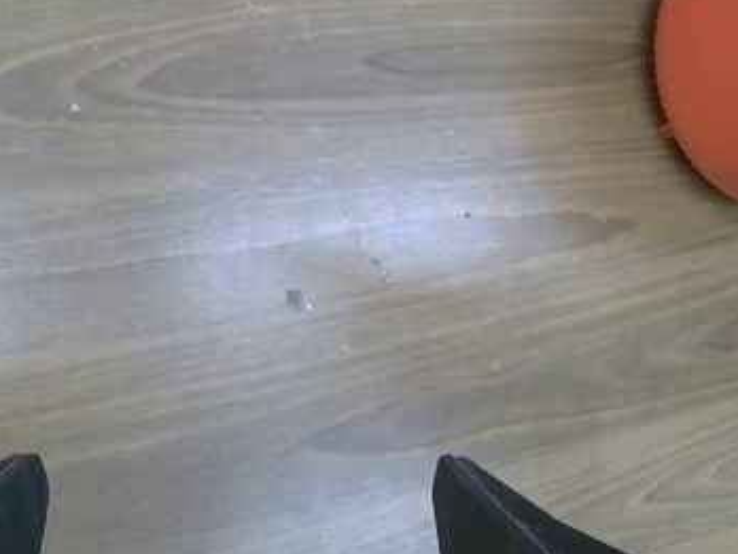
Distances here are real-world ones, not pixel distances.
spatial distance the spot at pixel column 577, row 107 to the spot at pixel column 444, row 397	150mm
shallower of the spot at pixel column 603, row 285 and the spot at pixel column 230, row 30	the spot at pixel column 230, row 30
distance the spot at pixel column 230, row 30 to the spot at pixel column 427, row 22	89mm
range the spot at pixel column 656, row 455 to the spot at pixel column 244, row 296	220mm
extra depth of the spot at pixel column 427, row 22 over the spot at pixel column 244, row 296	50mm
